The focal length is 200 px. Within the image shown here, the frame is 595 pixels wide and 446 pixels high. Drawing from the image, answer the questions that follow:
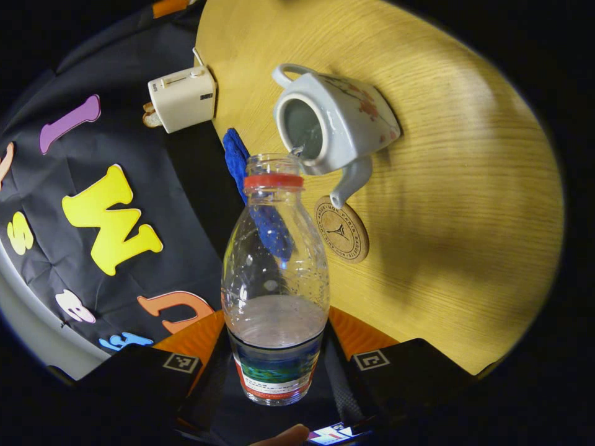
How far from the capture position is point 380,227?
0.578 ft

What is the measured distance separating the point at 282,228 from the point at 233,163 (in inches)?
16.66

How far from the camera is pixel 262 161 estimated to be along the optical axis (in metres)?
0.086

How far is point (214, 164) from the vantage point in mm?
552

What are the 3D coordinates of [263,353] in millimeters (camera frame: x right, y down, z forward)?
(-15, 73, 76)

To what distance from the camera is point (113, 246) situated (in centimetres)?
44.0

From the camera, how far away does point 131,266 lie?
48.9 cm

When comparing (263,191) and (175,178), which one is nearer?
(263,191)

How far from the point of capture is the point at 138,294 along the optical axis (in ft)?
1.705

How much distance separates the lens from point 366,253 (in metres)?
0.213

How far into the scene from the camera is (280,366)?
0.254 feet

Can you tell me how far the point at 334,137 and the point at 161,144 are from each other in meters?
0.612

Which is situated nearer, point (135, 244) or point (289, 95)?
point (289, 95)

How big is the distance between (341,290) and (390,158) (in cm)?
27.6

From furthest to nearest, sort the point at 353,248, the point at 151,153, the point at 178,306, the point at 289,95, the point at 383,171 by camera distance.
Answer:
the point at 178,306 → the point at 151,153 → the point at 353,248 → the point at 383,171 → the point at 289,95

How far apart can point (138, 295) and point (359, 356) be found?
810mm

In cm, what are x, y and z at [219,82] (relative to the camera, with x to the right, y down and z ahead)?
(-16.2, -36.1, 30.9)

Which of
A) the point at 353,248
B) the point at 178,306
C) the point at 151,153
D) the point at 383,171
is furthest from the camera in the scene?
the point at 178,306

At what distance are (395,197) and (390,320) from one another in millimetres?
202

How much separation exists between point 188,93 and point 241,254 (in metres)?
0.451

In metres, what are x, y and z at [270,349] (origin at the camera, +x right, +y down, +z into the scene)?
(-0.011, 0.069, 0.077)

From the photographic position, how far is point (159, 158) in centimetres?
46.2
